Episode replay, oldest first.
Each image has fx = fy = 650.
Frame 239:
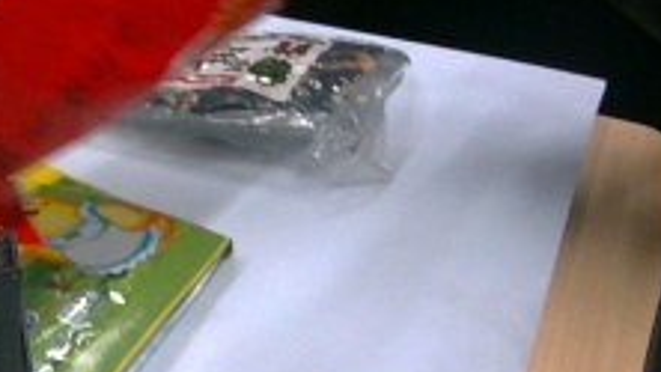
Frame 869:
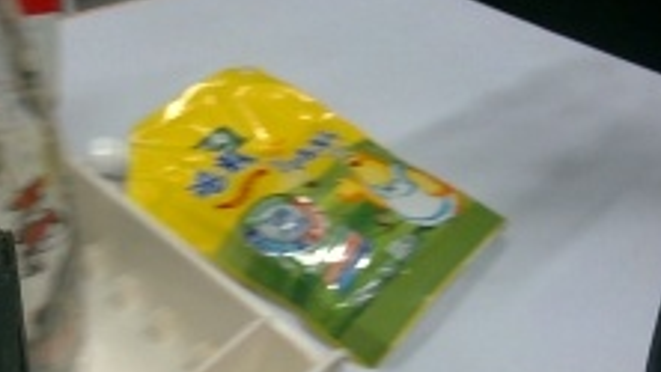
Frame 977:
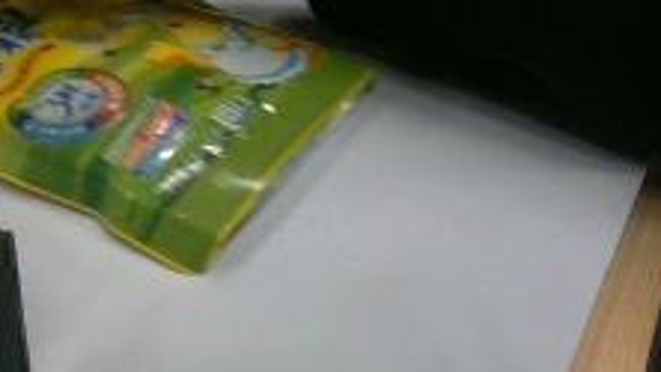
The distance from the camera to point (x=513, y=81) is 11.6 inches.
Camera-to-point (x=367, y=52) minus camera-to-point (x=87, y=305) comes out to 5.3 inches.
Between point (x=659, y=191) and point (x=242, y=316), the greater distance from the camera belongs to point (x=659, y=191).
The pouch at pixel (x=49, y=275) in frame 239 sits 9.3 inches from the camera.
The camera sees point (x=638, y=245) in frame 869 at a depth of 15.1 inches.
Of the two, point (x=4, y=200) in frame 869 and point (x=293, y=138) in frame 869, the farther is point (x=293, y=138) in frame 869.
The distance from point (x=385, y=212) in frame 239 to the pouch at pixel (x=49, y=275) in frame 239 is 6.6 inches.
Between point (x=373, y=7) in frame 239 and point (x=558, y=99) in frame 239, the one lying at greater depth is point (x=373, y=7) in frame 239.
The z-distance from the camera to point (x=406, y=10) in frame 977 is 10.7 inches.
